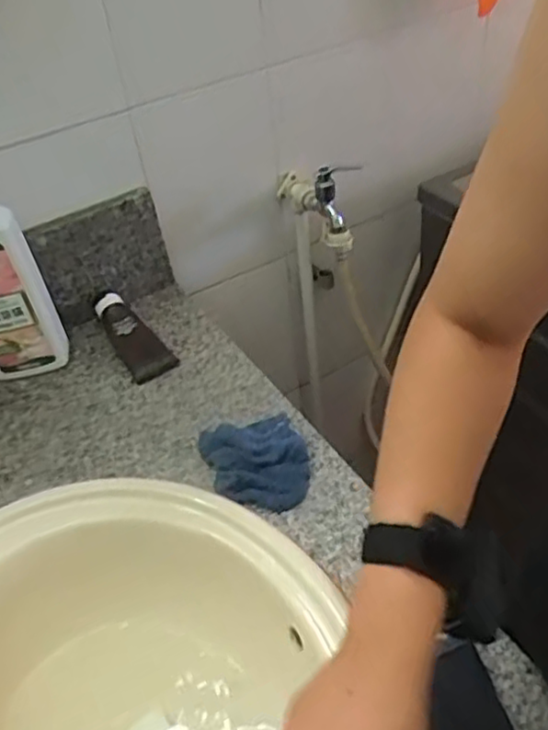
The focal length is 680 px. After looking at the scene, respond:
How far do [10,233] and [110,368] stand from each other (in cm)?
20.9

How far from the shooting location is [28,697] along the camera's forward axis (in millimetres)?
655

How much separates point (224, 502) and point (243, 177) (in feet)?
1.718

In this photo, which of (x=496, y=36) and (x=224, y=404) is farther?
(x=496, y=36)

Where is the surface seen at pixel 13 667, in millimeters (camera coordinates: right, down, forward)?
(-250, 290, 657)

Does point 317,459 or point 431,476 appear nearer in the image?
point 431,476

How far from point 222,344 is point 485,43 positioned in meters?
0.639

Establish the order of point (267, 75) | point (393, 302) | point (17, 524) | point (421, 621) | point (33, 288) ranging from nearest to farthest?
point (421, 621) < point (17, 524) < point (33, 288) < point (267, 75) < point (393, 302)

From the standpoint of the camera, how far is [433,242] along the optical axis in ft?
3.522

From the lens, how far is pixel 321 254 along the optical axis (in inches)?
42.25

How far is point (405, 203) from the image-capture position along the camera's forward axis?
3.746 ft

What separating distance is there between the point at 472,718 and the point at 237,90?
0.754 meters

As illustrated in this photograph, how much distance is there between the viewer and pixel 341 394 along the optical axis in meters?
1.310

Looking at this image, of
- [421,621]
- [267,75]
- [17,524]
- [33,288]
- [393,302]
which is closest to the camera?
[421,621]

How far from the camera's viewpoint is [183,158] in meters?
0.912

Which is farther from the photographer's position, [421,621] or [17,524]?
[17,524]

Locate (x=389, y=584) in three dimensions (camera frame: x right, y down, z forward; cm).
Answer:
(6.8, 12.9, 40.2)

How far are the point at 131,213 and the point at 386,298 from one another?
1.794 ft

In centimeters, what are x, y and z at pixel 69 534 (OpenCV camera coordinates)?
(-20.6, 17.1, 68.6)

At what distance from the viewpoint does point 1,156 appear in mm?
783

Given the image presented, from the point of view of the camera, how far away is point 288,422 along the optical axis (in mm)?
750

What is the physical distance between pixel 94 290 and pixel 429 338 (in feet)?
1.945

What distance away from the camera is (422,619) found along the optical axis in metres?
0.391
